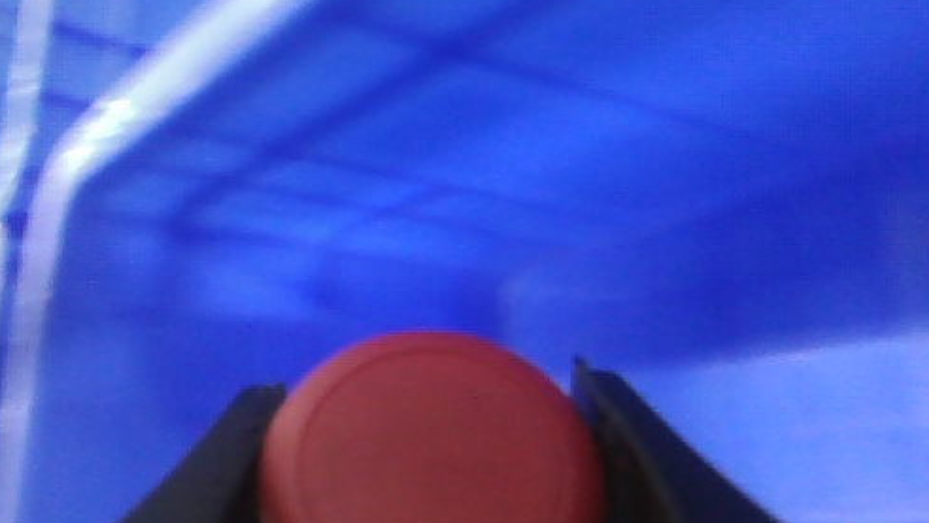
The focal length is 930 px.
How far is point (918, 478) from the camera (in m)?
0.212
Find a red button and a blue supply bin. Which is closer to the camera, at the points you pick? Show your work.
Red button: pixel (431, 499), depth ≈ 9.1 cm
Blue supply bin: pixel (629, 74), depth ≈ 18.8 cm
Compare the depths: 9.1 < 18.8
Closer to the camera: red button
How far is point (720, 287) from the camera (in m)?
0.263
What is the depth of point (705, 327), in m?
0.265
